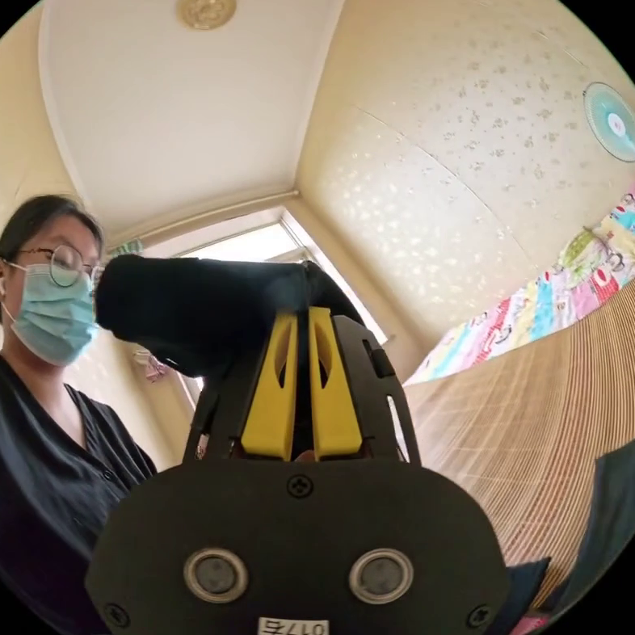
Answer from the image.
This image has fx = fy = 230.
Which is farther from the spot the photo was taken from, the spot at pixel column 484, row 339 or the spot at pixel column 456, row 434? The spot at pixel column 484, row 339.
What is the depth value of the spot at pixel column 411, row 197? 1.67 metres.
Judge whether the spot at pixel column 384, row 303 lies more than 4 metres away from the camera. Nope.
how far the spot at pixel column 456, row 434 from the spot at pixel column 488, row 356 0.53 metres.
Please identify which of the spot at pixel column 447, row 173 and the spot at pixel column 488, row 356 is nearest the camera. The spot at pixel column 488, row 356.
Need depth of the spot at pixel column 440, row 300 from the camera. 1.93 metres.
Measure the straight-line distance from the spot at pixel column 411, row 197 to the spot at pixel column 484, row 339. 1.24 metres.
